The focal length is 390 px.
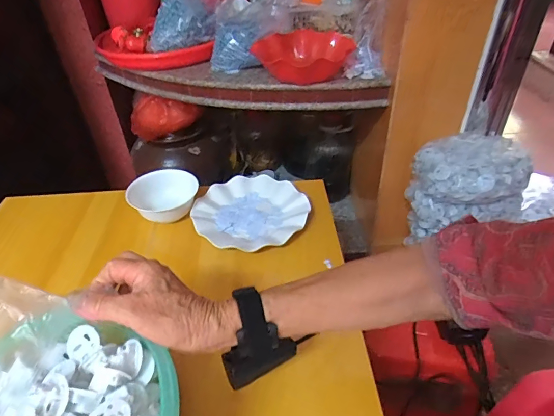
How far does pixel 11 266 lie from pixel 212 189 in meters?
0.428

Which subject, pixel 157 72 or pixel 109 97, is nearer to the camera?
pixel 157 72

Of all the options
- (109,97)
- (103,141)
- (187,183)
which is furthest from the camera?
(103,141)

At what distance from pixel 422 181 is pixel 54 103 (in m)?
1.157

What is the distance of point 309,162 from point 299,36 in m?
0.505

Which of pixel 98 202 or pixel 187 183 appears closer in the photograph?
pixel 187 183

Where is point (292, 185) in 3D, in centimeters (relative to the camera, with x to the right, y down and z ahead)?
(2.7, -4.0, 69.0)

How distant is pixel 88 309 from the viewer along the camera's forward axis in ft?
1.075

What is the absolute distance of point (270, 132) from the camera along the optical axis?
5.247 feet

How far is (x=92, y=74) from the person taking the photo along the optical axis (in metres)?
1.197

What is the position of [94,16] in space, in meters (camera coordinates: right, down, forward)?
(-0.535, -0.561, 1.143)

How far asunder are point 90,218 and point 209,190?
0.852ft

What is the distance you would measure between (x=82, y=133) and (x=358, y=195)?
997 millimetres

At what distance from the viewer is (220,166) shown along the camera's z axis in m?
1.331

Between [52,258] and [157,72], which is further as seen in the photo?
[157,72]

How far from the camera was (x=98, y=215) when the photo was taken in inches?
29.62

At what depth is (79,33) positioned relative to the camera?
3.682ft

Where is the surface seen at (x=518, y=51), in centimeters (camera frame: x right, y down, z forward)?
(55.1, -35.7, 88.8)

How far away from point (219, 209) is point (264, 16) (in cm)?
49.6

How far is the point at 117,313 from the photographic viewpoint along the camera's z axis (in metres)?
0.317

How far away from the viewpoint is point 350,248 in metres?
1.223

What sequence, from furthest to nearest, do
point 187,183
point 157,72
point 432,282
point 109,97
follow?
1. point 109,97
2. point 157,72
3. point 187,183
4. point 432,282

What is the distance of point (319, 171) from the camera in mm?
1356
